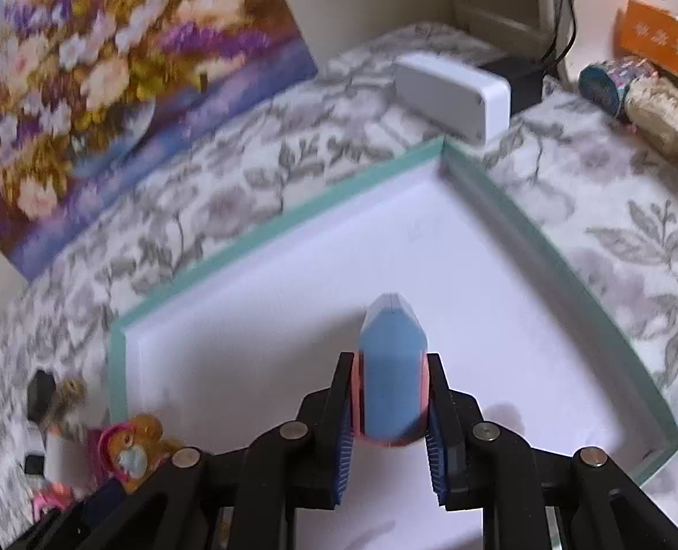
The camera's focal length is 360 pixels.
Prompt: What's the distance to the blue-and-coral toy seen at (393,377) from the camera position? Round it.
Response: approx. 9 cm

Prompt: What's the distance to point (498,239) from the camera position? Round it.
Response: approx. 19 cm

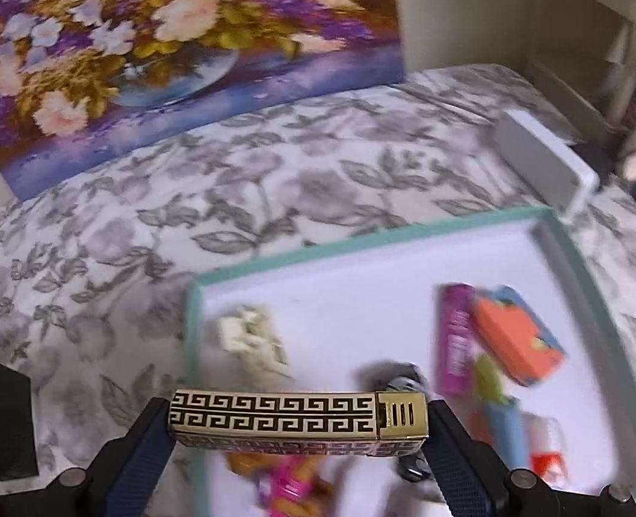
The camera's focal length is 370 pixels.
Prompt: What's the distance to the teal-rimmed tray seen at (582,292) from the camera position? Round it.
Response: approx. 22 cm

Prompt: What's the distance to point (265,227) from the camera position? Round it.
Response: approx. 31 cm

